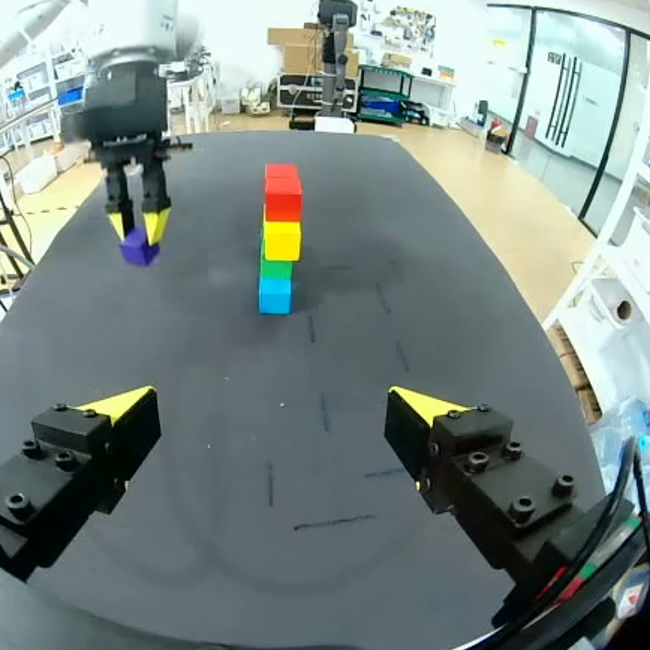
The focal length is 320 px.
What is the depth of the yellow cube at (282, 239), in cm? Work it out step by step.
Actual size ~ 3.2 cm
Edges: (282, 222), (282, 259)
Size in pixels = 259 - 222 = 37 px
Depth = focal length * actual size / size in pixels = 320 * 3.2 / 37 = 27.7 cm
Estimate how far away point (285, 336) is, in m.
0.29
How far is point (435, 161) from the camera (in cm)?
282.9
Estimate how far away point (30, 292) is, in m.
0.32
